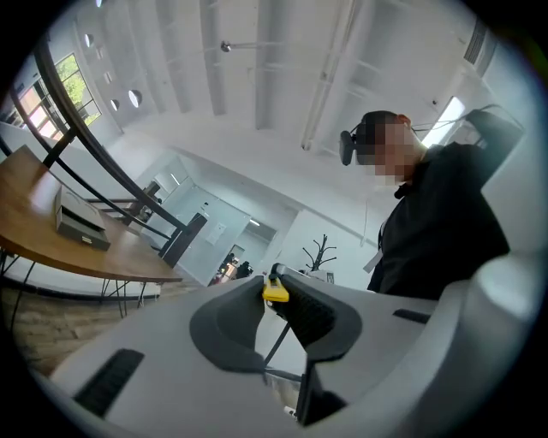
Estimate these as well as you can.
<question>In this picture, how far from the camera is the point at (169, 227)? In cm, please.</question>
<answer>329.1 centimetres.</answer>
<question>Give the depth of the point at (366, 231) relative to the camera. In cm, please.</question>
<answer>178.2 centimetres.</answer>
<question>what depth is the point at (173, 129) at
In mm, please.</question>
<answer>2673 millimetres.</answer>
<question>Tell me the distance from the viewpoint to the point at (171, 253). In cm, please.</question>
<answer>144.3 centimetres.</answer>
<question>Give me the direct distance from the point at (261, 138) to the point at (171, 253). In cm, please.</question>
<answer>272.1 centimetres.</answer>
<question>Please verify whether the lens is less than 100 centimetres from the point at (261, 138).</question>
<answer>No.</answer>
